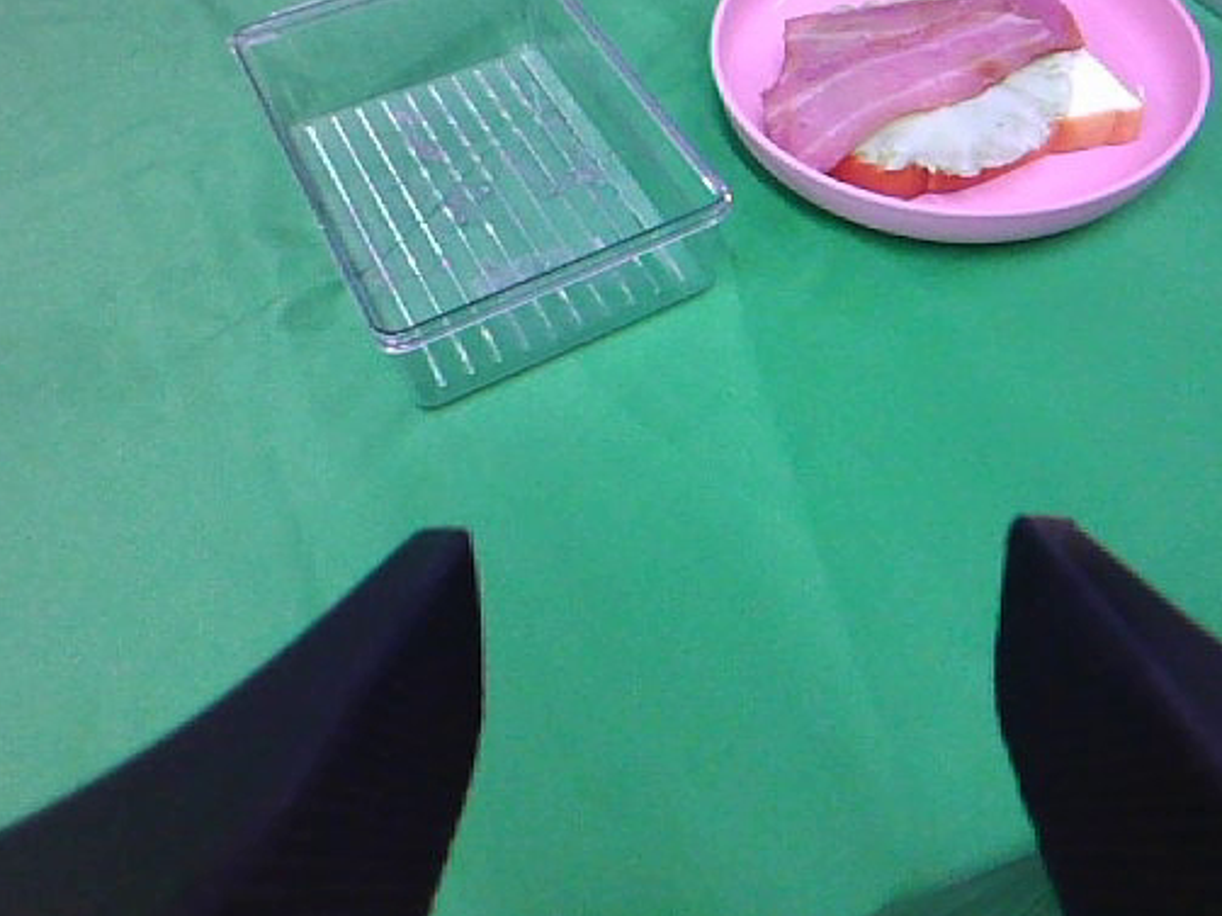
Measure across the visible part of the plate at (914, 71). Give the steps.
Physical size ≈ 20.7 cm
Endpoints: (713, 71), (1208, 71)
Size in the image = 1208 - 713 = 495 px
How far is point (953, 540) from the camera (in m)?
0.40
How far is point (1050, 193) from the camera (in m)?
0.49
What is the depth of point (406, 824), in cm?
9.7
